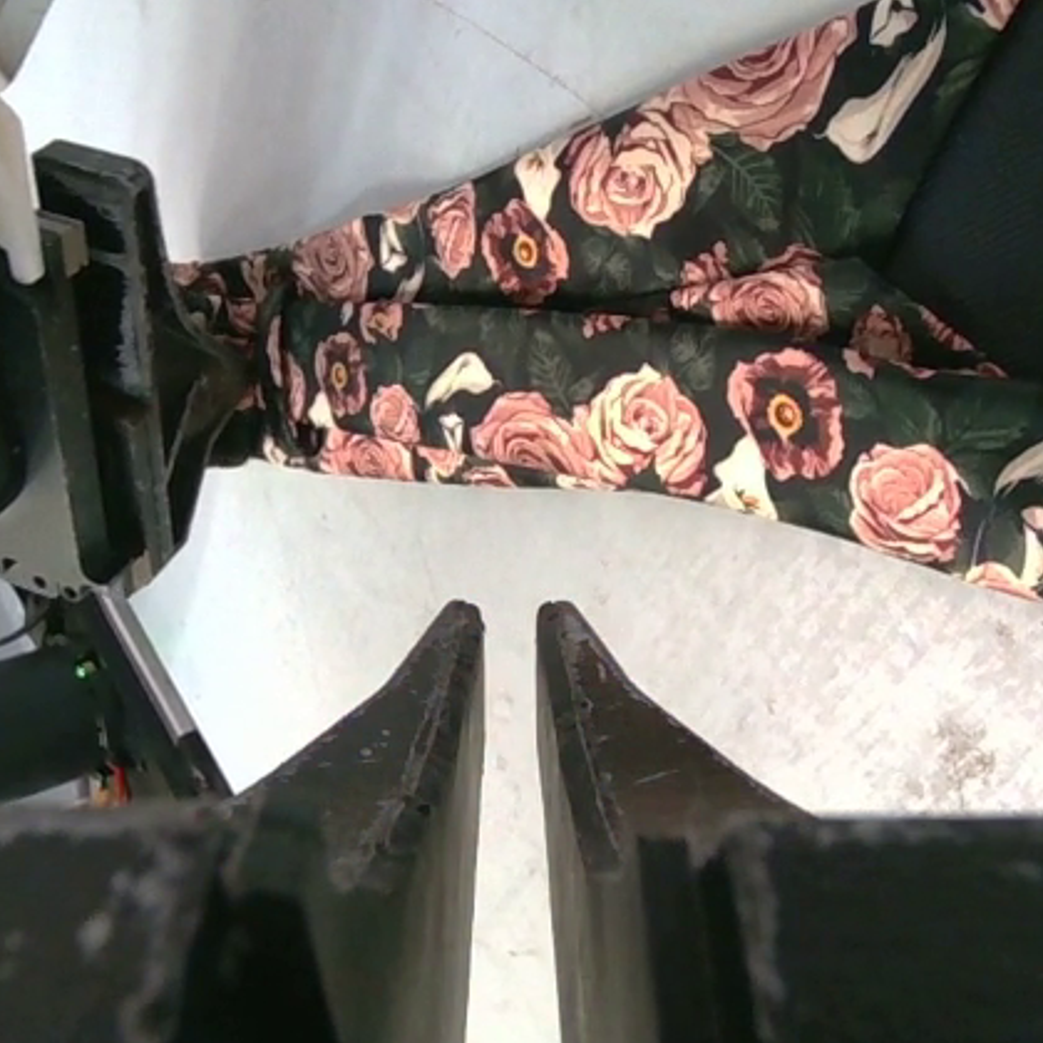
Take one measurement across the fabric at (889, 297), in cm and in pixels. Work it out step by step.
Physical size ≈ 9.2 cm
Edges: (785, 37), (1006, 591)
Size in pixels = √((1006 − 785)² + (591 − 37)²) = 596 px
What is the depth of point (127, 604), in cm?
46.9
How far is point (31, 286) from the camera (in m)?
0.190
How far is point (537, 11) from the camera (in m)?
0.217
